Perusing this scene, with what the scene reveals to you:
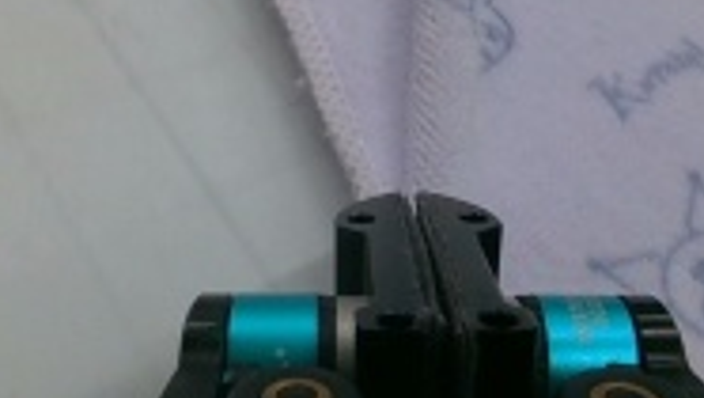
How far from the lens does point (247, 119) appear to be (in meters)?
0.132

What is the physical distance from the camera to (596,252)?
0.393 ft

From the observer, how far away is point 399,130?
0.125 metres

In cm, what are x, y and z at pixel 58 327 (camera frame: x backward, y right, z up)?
(-10.6, -3.8, -1.7)

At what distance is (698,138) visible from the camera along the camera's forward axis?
147mm

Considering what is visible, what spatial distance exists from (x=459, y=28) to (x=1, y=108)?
7.7 cm

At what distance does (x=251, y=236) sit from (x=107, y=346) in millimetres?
26

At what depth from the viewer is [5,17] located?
0.136m

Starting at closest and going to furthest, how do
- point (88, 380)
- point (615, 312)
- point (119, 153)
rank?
point (615, 312) → point (88, 380) → point (119, 153)

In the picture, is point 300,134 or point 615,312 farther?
point 300,134

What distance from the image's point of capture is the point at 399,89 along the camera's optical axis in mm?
131

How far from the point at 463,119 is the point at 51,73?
0.217 feet

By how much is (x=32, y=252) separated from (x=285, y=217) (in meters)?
0.036

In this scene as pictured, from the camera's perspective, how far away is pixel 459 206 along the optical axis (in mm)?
98

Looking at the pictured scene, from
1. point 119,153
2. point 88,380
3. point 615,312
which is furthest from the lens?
point 119,153

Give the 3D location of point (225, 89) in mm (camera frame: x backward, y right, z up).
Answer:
(-135, -21, 18)

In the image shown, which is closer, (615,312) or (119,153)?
(615,312)

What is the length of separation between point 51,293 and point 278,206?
0.035 meters

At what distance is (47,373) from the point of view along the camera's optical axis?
102 millimetres

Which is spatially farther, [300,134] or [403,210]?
[300,134]

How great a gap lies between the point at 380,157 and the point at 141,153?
0.120ft

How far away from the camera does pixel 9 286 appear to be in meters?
0.108

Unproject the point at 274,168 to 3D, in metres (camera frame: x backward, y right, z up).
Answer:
(-0.127, -0.012, 0.005)
